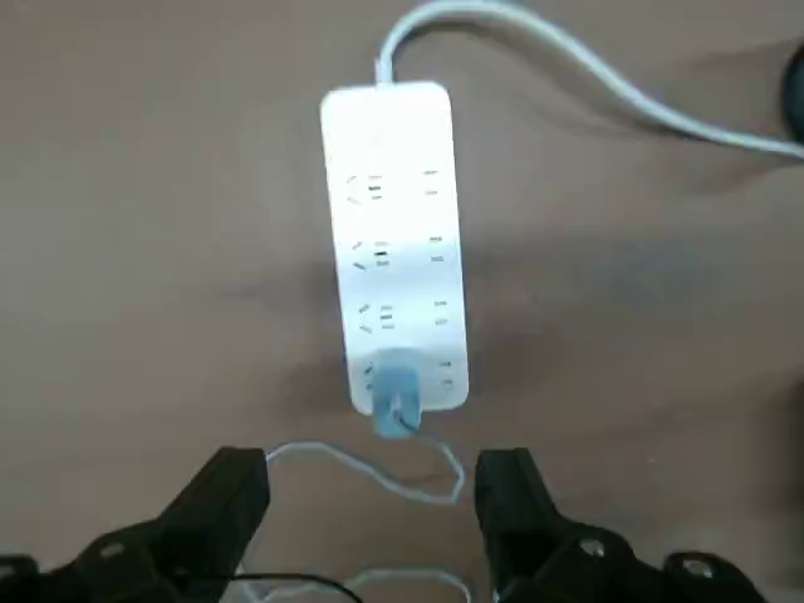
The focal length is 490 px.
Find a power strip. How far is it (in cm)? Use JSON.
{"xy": [390, 153], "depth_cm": 30.7}
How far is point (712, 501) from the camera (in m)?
0.375
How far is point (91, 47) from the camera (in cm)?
31.3
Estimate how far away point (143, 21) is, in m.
0.310
